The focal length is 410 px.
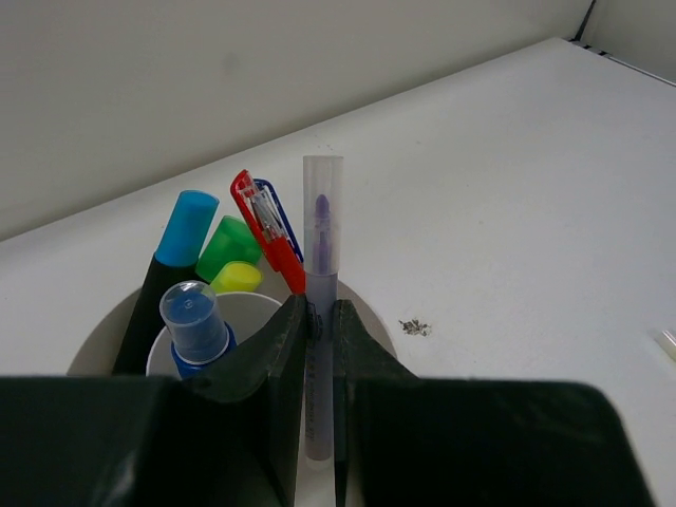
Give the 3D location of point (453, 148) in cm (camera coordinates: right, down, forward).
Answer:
(13.5, -12.5, 46.2)

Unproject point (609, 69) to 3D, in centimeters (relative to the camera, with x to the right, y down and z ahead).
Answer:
(42.4, -29.3, 62.6)

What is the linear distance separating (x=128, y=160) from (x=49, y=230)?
0.291ft

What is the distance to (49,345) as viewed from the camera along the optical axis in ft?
0.92

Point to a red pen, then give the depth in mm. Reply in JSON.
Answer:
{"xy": [269, 231], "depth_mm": 200}

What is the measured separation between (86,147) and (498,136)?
0.43 meters

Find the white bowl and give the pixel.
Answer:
(372,329)

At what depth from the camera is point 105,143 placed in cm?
34.3

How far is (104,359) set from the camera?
189 millimetres

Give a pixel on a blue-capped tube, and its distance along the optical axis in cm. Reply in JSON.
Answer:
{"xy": [195, 315], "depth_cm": 12.4}

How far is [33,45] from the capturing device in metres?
0.27

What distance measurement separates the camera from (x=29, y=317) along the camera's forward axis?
294mm

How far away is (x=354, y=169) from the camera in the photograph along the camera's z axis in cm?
42.6

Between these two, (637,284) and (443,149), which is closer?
(637,284)

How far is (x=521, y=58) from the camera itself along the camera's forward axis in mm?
628

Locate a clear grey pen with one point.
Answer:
[322,226]

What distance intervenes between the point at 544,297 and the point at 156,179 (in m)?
0.36

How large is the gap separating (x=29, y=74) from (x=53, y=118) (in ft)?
0.11

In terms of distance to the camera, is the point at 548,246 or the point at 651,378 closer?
the point at 651,378

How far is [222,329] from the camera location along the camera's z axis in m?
0.14
